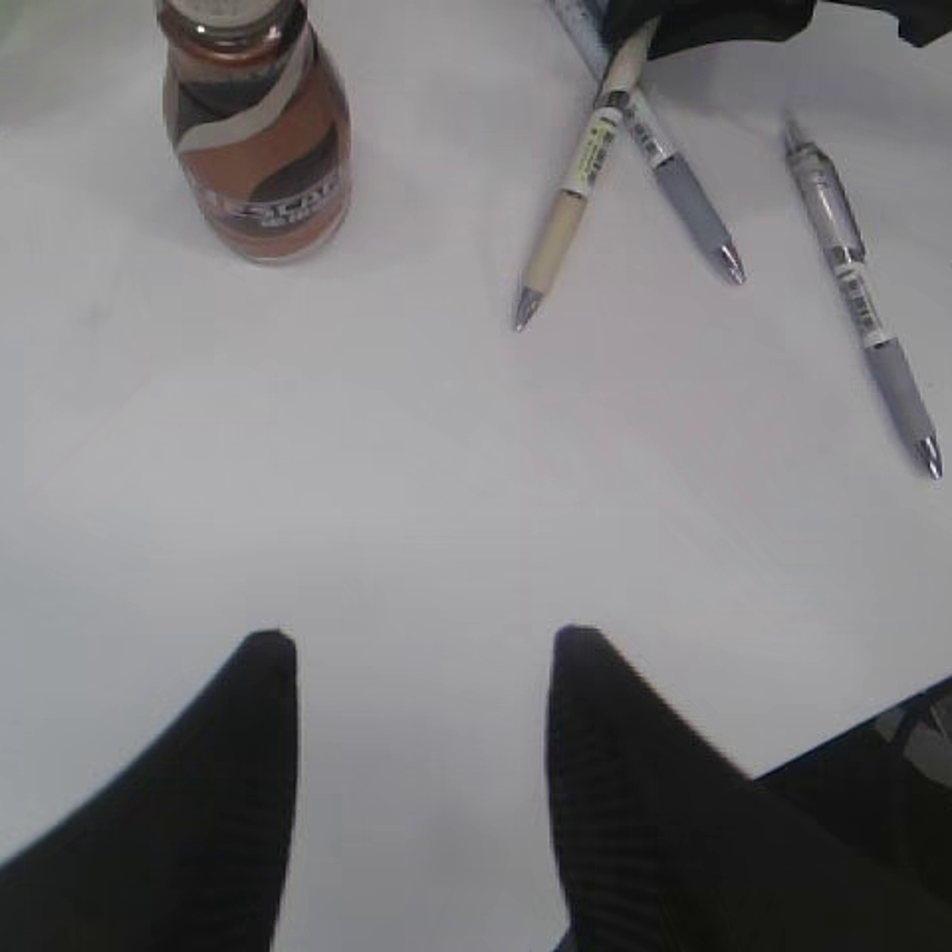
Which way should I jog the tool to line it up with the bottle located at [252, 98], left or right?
That's left.

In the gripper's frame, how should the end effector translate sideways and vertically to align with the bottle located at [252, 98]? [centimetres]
Move the gripper 4.5 centimetres left and 6.5 centimetres up.

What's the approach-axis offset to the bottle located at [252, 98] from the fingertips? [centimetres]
About 18.0 centimetres.

